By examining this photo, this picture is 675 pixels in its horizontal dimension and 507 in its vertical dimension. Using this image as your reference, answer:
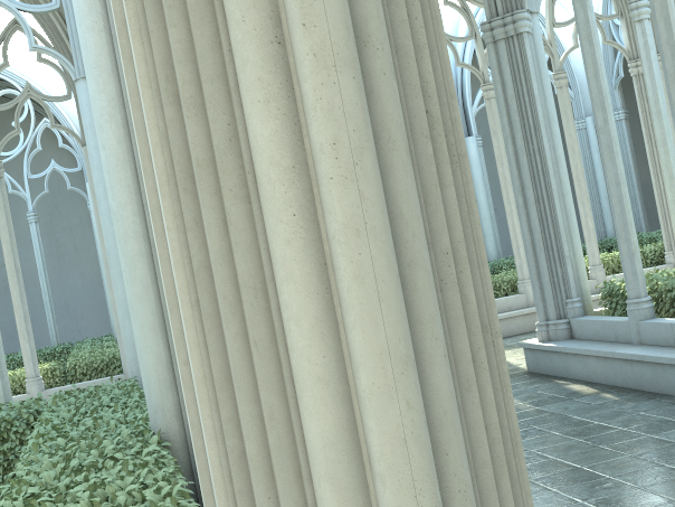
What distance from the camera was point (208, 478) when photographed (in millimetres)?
2507

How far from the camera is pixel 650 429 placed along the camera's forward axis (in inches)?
305

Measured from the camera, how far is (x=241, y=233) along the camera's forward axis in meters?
2.04

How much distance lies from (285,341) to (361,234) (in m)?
0.29

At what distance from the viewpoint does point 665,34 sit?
863 cm

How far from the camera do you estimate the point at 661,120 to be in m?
11.9

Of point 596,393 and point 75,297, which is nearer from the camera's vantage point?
point 596,393

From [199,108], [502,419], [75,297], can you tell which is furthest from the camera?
[75,297]

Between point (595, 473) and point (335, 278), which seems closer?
point (335, 278)

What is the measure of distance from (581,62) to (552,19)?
10.1 m

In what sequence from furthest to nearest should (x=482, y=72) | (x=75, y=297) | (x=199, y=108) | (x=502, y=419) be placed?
(x=75, y=297) > (x=482, y=72) > (x=502, y=419) > (x=199, y=108)

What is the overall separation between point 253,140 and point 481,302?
64 cm

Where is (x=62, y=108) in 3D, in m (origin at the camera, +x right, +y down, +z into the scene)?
(-6.50, -3.43, 23.09)

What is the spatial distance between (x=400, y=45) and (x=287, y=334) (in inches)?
26.3

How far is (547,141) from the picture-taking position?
11.2m

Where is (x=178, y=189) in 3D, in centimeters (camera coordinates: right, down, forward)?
(-34, -14, 210)

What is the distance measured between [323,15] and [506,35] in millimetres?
9826

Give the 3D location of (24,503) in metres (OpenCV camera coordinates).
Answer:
(-1.48, 1.17, 4.59)

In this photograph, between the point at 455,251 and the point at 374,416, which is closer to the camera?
the point at 374,416

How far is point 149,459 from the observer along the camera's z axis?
489 cm

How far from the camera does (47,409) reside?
8529 mm

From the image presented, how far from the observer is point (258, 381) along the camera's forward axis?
204 cm

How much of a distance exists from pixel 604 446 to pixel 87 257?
21479 millimetres
